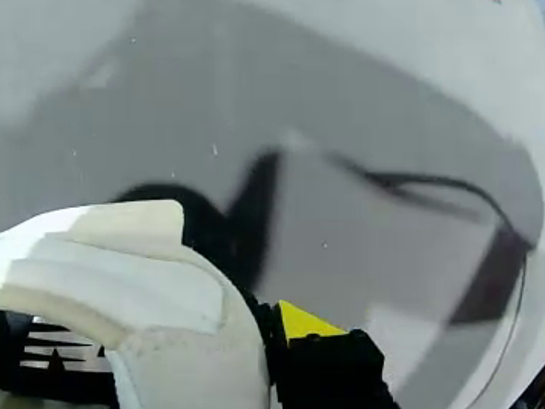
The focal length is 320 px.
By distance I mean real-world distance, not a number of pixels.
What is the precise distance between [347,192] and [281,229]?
0.05 metres

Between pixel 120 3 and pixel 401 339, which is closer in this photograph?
pixel 120 3

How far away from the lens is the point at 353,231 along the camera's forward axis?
0.21 meters

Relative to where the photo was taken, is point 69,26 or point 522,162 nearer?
point 69,26

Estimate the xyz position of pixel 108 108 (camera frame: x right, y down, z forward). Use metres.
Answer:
(-0.088, -0.051, 0.154)

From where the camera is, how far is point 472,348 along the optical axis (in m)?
0.26

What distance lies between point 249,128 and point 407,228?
5.33 inches

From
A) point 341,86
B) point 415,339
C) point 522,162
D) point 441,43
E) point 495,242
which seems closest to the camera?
point 341,86

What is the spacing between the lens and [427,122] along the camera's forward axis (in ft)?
0.78

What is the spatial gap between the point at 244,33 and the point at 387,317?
8.58 inches

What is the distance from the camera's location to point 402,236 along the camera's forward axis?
0.22m

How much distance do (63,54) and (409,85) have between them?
0.806ft

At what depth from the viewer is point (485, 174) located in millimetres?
269

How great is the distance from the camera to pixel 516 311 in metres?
0.30

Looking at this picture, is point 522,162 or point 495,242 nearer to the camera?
point 495,242

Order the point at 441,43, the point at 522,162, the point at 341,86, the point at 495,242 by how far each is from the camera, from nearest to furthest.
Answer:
1. the point at 341,86
2. the point at 441,43
3. the point at 495,242
4. the point at 522,162

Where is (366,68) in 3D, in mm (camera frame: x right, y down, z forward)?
(69, -98, 216)

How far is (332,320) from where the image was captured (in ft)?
0.66

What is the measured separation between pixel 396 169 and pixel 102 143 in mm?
193

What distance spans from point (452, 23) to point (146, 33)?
29.6 centimetres

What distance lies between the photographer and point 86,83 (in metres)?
0.15

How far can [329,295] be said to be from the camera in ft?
0.66

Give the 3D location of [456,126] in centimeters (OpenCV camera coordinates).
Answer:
(16.6, -6.7, 25.3)
